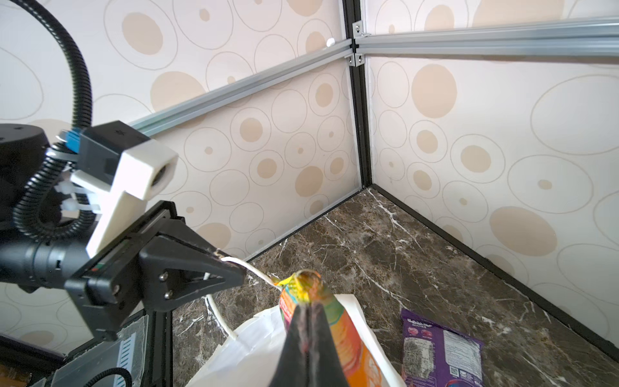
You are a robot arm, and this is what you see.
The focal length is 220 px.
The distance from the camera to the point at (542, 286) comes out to 435 mm.
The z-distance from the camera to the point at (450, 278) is 489 mm.
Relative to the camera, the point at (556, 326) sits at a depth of 389 mm.
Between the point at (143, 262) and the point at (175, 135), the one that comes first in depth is the point at (143, 262).
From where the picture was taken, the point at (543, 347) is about 374 mm away.
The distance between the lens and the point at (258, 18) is 456 mm.
